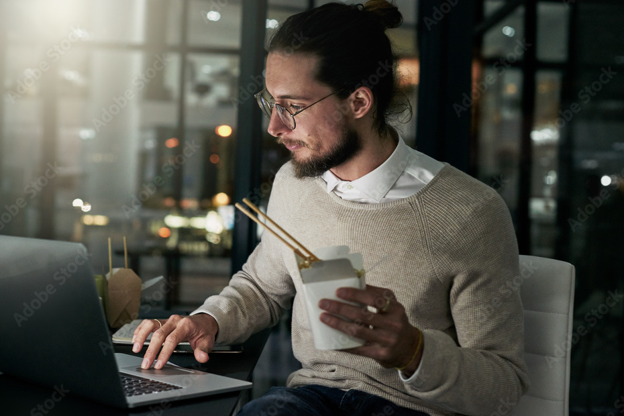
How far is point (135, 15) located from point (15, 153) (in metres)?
1.62

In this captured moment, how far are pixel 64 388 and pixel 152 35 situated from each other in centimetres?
438

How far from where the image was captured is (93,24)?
193 inches

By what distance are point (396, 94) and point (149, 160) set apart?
3.49 m

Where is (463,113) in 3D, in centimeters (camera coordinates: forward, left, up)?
(244, -68, 42)

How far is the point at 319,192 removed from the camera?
149 cm

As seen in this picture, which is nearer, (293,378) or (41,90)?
(293,378)

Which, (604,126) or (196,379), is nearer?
(196,379)

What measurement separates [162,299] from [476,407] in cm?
334

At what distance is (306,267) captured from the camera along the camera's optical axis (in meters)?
0.84

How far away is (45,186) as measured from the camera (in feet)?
15.7

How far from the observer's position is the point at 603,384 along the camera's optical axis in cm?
303

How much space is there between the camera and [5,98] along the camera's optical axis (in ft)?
16.0

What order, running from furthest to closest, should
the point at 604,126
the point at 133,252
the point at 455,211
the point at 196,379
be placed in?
1. the point at 133,252
2. the point at 604,126
3. the point at 455,211
4. the point at 196,379

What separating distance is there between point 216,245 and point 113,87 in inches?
68.9

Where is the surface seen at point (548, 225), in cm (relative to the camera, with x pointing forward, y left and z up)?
(327, -142, -11)

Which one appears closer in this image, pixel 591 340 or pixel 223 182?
pixel 591 340

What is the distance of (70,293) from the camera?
839mm

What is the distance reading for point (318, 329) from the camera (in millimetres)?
824

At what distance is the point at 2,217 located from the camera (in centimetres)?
499

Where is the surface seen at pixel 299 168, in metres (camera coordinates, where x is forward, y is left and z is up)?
(1.52, 0.03, 0.11)

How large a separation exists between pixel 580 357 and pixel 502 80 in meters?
1.76

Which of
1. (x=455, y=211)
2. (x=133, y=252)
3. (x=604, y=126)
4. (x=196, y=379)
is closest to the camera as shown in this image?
(x=196, y=379)
